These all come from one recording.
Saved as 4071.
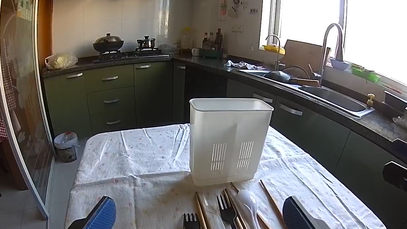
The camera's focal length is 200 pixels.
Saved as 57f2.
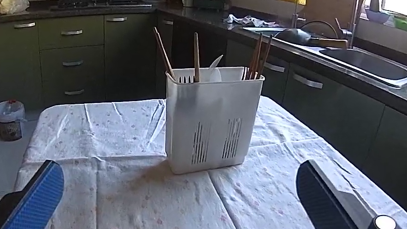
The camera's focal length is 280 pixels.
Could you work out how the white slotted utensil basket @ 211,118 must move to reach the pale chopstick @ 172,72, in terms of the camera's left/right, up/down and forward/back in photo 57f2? 0.056 metres left, then 0.066 metres up, then 0.004 metres forward
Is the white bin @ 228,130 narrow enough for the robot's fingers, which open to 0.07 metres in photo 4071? No
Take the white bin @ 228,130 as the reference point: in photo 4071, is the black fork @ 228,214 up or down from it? Down
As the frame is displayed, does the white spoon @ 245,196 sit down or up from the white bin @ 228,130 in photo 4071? Down
